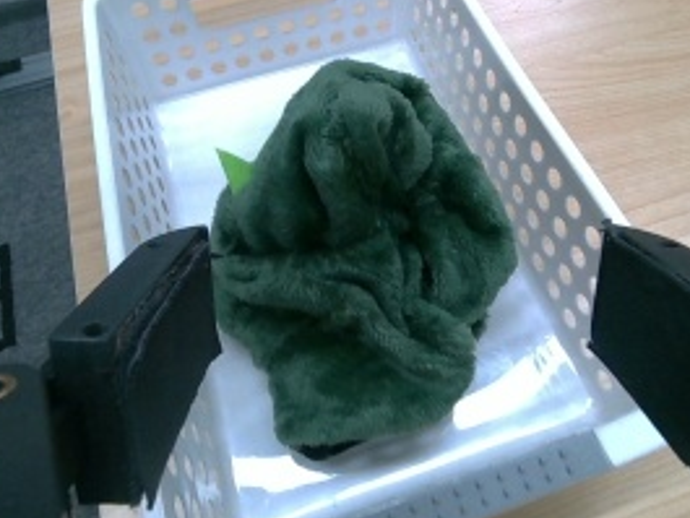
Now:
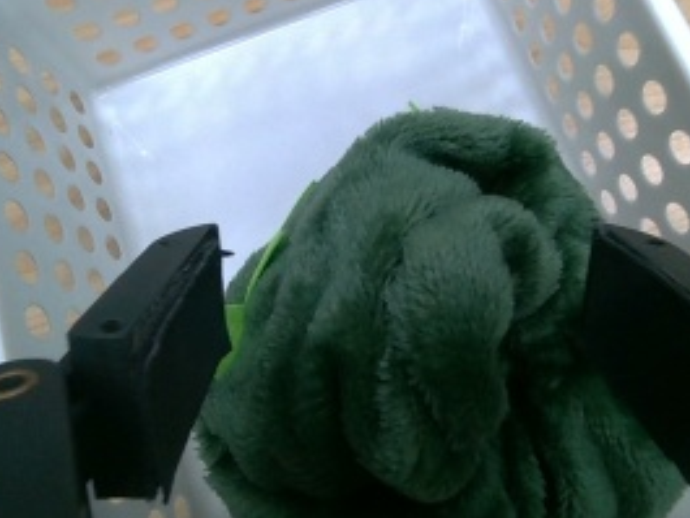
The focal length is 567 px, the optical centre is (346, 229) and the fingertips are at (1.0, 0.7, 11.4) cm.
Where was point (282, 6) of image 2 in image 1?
[283, 59]
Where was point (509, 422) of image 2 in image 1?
[404, 235]
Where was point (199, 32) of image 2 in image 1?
[228, 70]
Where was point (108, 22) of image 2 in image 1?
[174, 53]
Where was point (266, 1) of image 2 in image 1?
[274, 54]
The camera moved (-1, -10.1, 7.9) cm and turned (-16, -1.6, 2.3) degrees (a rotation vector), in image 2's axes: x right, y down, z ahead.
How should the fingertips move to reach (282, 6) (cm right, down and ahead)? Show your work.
In image 1: (283, 59)
Lens distortion: small
With the camera's turn undone = (283, 59) rotated by (16, 1.6, -2.3) degrees = (280, -131)
Shift in y = -131 − 6 = -137 px
Pixels from centre = -131 − 229 = -360 px
Depth = (focal length × move down − pixels from centre × move ahead) / shift = (567 × (-10.1) − (-360) × 7.9) / (-137) = (-5726.7 − (-2844)) / (-137) = -2882.7 / (-137) = 21.0 cm
Right of the camera = (x − centre x) × depth / focal length = (282 − 346) × 21.0 / 567 = -2.4 cm
Down from the camera = (y − centre y) × depth / focal length = (6 − 229) × 21.0 / 567 = -8.3 cm
Offset = (right, down, depth) − fingertips = (-2.4, -8.3, 21.0) − (1.0, 0.7, 11.4) = (-3.4, -9.0, 9.6) cm
Between the fingers? no
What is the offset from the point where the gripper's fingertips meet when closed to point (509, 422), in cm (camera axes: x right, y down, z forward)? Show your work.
In image 1: (404, 235)
Lens distortion: small
With the camera's turn undone = (404, 235) rotated by (16, 1.6, -2.3) degrees = (420, 70)
Shift in y = 70 − 422 = -352 px
Pixels from centre = 70 − 229 = -159 px
Depth = (focal length × move down − pixels from centre × move ahead) / shift = (567 × (-10.1) − (-159) × 7.9) / (-352) = (-5726.7 − (-1256.1)) / (-352) = -4470.6 / (-352) = 12.7 cm
Right of the camera = (x − centre x) × depth / focal length = (509 − 346) × 12.7 / 567 = 3.7 cm
Down from the camera = (y − centre y) × depth / focal length = (422 − 229) × 12.7 / 567 = 4.3 cm
Offset = (right, down, depth) − fingertips = (3.7, 4.3, 12.7) − (1.0, 0.7, 11.4) = (2.7, 3.6, 1.3) cm
Between the fingers? no
